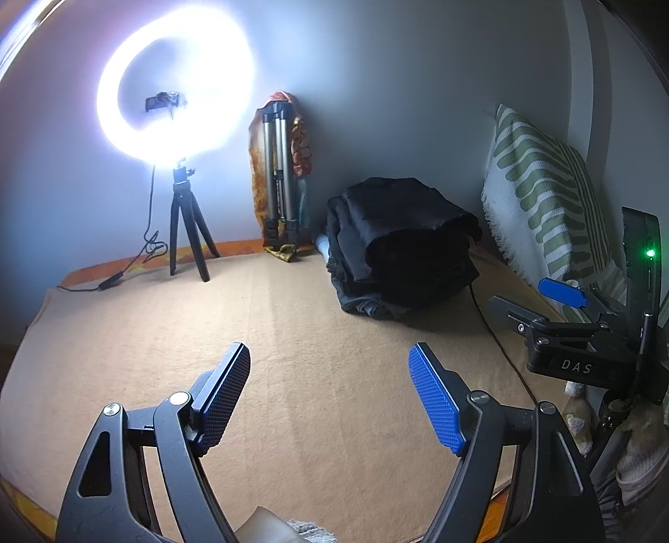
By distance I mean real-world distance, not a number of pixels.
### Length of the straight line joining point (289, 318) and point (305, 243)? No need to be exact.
22 centimeters

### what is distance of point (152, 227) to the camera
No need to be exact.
48 centimeters

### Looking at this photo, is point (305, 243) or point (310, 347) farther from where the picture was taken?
point (305, 243)

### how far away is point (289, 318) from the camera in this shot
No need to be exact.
36 centimeters

